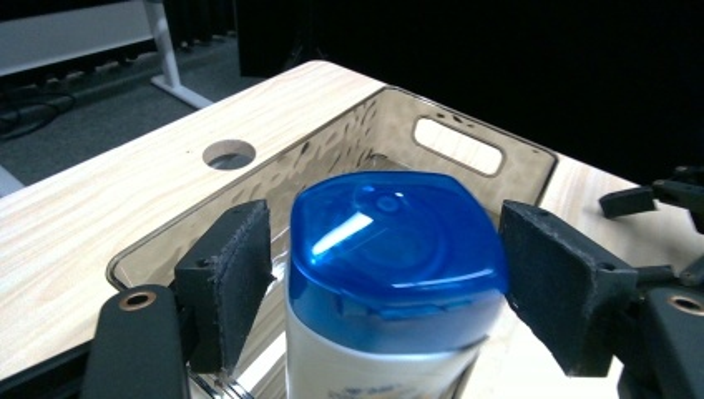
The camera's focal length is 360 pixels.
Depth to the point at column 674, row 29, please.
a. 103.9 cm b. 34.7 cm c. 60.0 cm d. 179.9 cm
c
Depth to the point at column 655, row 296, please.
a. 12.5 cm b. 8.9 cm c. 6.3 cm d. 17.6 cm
c
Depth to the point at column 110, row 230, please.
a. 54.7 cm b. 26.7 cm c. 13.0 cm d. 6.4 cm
b
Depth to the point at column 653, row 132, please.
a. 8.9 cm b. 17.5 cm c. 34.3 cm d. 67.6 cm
d
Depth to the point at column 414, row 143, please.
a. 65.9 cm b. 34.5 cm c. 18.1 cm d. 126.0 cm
b
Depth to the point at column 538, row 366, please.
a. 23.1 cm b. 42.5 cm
a
